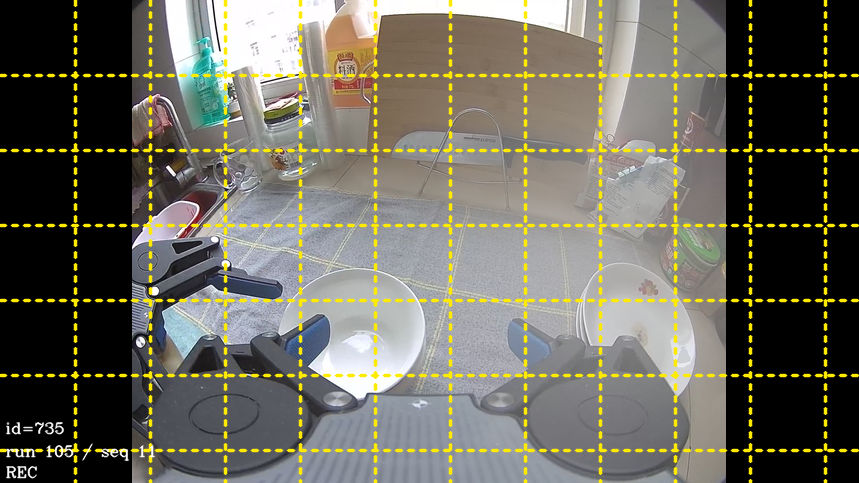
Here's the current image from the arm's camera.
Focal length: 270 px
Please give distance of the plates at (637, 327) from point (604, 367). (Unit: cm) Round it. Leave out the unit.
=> 28
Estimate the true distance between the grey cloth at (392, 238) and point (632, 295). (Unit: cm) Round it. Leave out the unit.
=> 33
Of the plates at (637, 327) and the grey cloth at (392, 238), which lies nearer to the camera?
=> plates
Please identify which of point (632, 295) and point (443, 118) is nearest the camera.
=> point (632, 295)
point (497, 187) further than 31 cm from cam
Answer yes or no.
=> yes
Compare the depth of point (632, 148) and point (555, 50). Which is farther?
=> point (632, 148)
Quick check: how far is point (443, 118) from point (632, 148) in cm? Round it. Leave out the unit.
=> 33
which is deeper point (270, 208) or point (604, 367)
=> point (270, 208)
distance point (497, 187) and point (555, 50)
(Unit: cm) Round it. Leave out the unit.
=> 26
